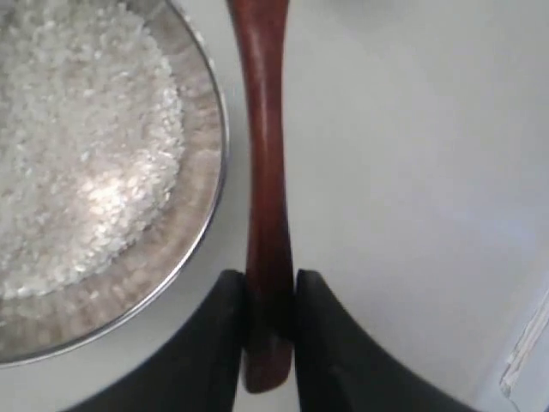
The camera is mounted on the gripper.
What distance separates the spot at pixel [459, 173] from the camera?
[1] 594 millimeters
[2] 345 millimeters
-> 2
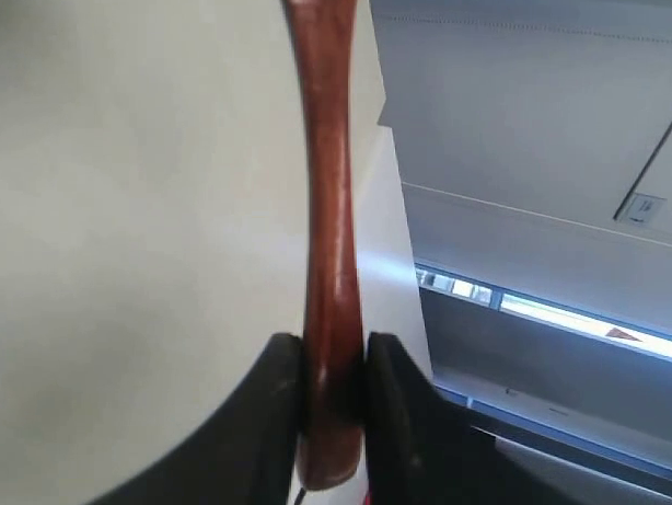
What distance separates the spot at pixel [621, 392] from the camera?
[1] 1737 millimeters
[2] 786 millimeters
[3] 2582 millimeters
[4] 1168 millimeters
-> 3
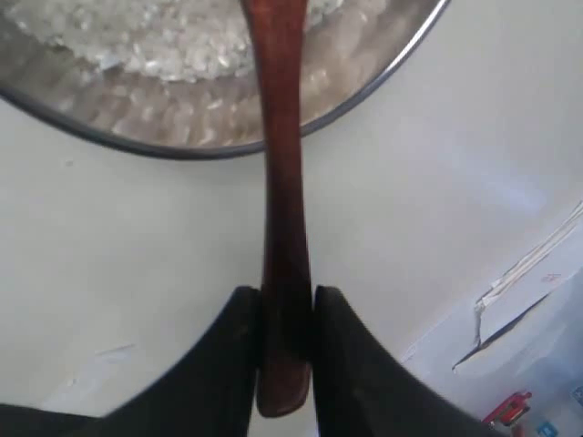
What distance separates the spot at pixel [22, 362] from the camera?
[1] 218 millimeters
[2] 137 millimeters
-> 1
